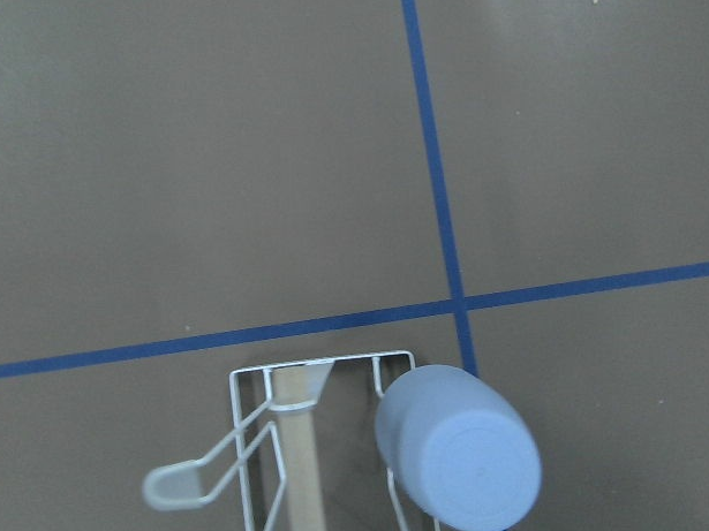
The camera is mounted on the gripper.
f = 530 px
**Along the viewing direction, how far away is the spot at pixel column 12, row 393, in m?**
Approximately 0.416 m.

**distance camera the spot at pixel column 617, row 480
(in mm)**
Approximately 386 mm.

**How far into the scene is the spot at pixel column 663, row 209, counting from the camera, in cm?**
Approximately 39.9 cm.

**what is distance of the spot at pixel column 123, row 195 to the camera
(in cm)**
Approximately 42.4 cm.

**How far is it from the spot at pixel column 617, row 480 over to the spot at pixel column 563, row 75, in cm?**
Approximately 30.5 cm.

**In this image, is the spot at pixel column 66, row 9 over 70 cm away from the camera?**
Nope.

